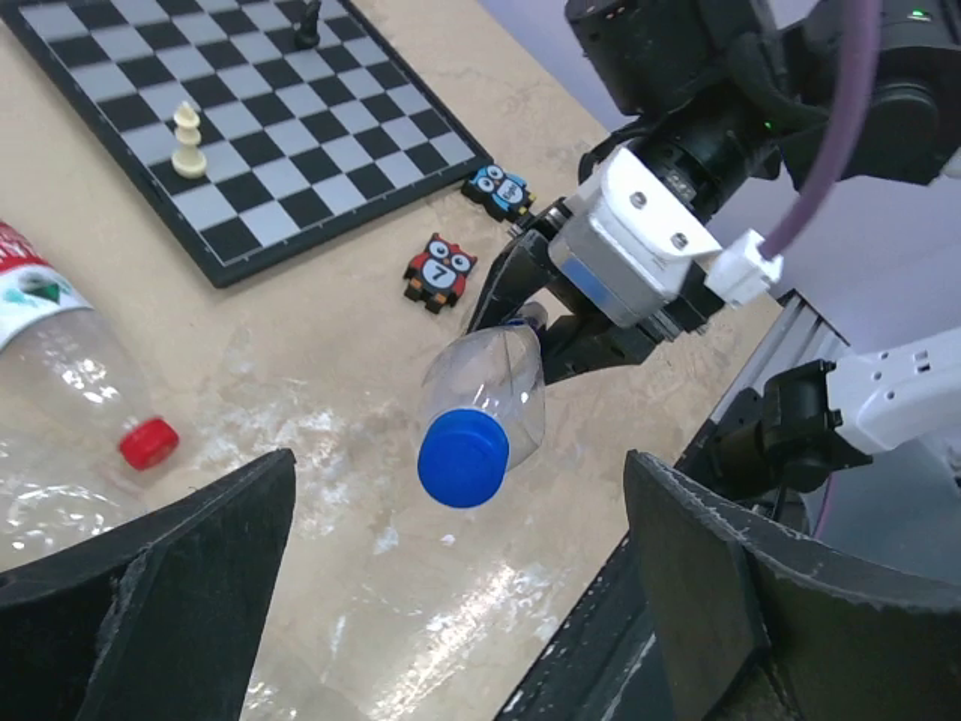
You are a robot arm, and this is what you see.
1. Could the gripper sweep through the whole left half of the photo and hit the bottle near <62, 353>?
yes
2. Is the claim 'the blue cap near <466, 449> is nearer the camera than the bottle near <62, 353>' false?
no
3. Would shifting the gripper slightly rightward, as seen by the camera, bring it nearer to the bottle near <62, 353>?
no
